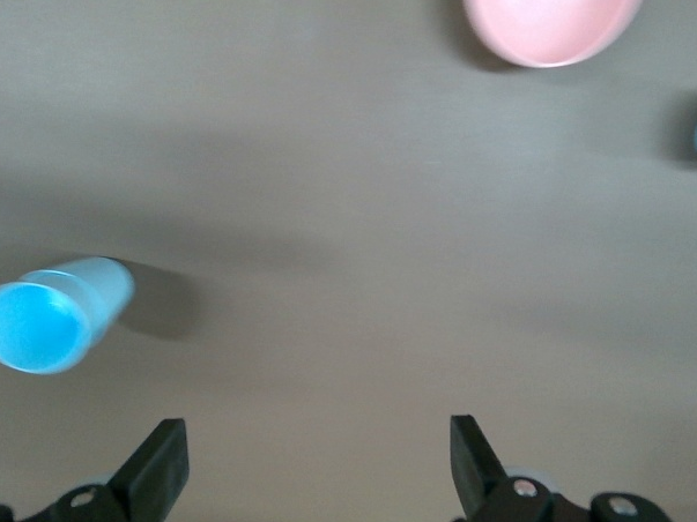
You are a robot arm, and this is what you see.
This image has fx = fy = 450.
Query: Between the spot at (x=538, y=467) and the spot at (x=44, y=87), how far is it, in centimeters? Just the number.
Result: 67.5
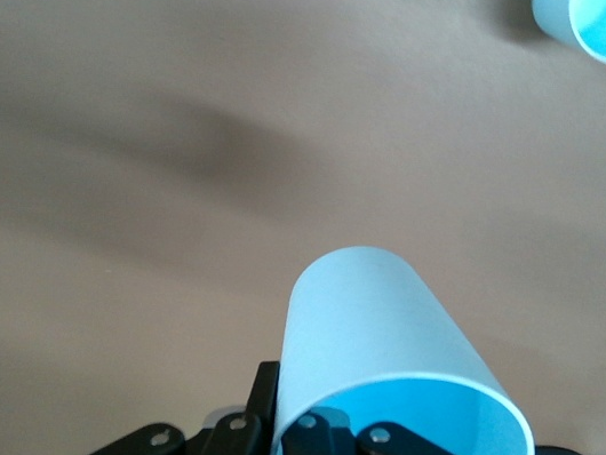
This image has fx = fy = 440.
Query: Between the spot at (x=190, y=224) and the spot at (x=550, y=350), how far is it, in centimeters? Just the number.
Result: 38.7
